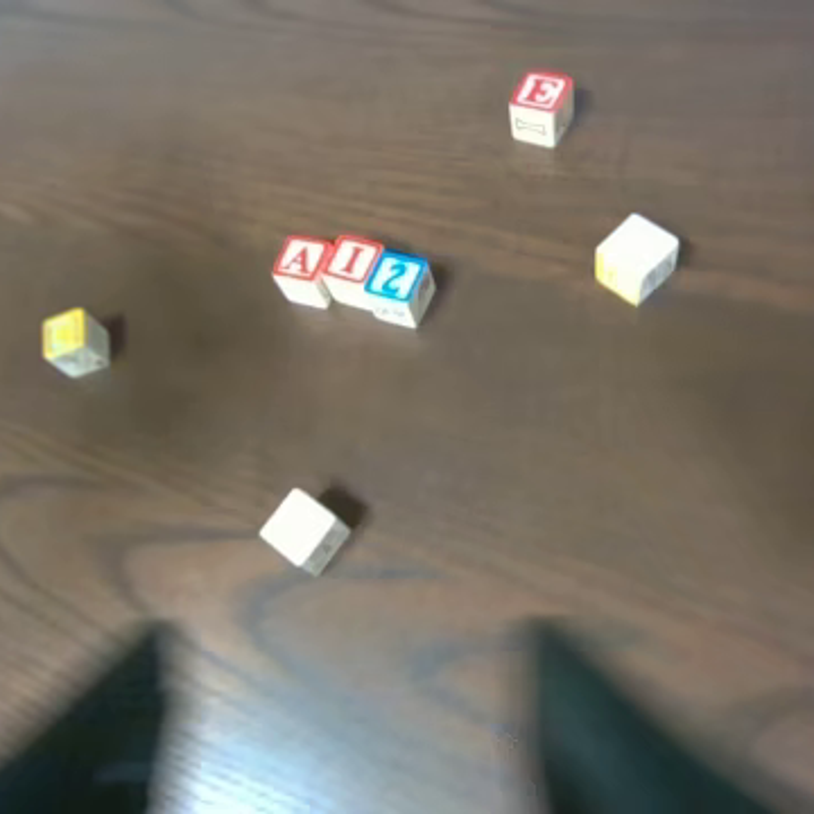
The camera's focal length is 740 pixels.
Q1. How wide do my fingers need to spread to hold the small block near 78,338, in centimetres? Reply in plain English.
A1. The span of the small block near 78,338 from edge to edge is 4.1 centimetres.

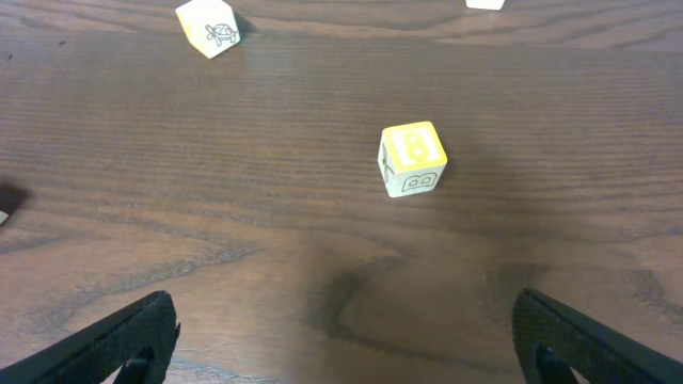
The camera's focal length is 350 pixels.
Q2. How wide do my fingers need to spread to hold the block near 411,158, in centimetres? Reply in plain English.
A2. The span of the block near 411,158 from edge to edge is 3.9 centimetres.

